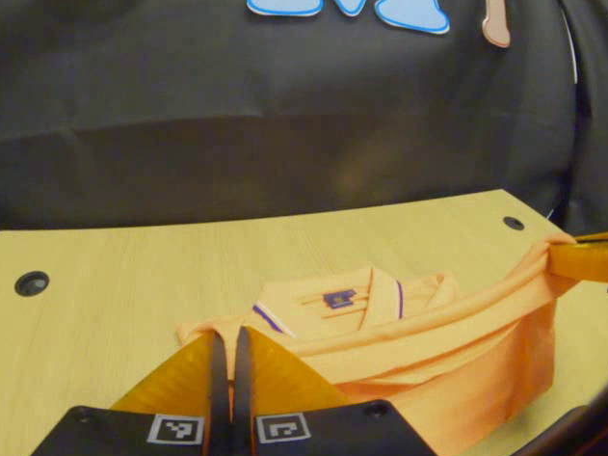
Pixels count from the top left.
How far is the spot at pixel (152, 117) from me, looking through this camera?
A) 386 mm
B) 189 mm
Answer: A
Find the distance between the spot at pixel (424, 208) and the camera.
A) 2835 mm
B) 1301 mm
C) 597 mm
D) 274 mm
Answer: C
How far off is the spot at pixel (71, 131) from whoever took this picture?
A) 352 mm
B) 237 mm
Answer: A
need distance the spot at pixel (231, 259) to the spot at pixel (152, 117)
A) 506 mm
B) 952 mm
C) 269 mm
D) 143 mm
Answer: C
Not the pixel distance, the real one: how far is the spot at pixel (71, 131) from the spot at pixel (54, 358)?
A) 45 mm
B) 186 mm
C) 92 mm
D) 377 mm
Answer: D
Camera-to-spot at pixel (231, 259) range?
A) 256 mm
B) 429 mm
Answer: B
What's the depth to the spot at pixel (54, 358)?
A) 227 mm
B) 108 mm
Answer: A
